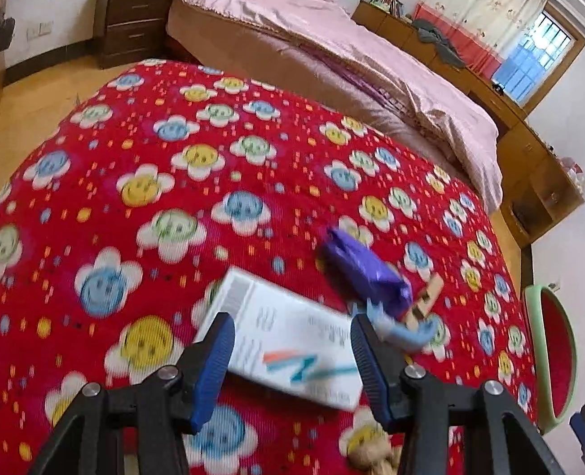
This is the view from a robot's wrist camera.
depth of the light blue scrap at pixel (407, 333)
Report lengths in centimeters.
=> 15.6 cm
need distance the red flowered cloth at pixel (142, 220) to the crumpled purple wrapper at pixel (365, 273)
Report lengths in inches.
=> 5.7 in
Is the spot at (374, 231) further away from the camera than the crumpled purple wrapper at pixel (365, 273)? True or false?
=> True
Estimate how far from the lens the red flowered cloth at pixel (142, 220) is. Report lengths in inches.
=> 6.1 in
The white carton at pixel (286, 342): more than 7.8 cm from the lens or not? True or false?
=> True
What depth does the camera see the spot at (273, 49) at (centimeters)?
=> 86.6 cm
